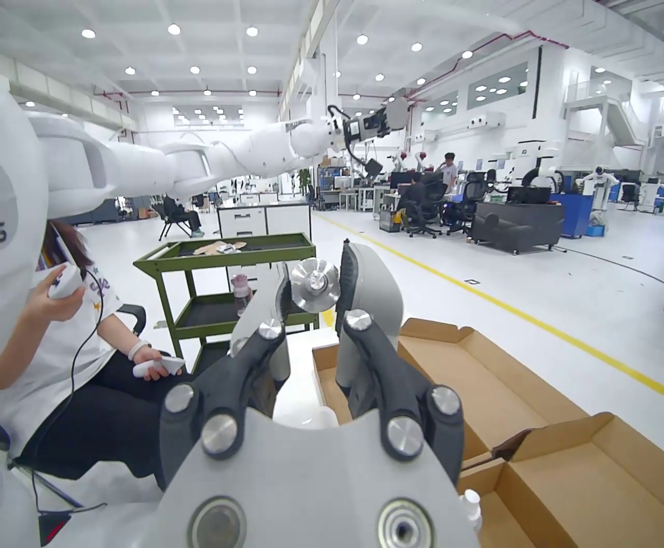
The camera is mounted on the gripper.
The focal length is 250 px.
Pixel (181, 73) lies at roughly 5.51 metres from the camera.
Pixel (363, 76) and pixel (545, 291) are 6.34 metres apart.
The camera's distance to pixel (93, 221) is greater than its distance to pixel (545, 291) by 3.24 metres.
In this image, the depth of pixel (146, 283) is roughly 2.66 metres.
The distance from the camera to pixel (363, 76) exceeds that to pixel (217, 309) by 4.70 metres.
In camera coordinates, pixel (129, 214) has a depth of 5.77 metres.
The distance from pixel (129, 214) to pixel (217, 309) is 6.19 metres.
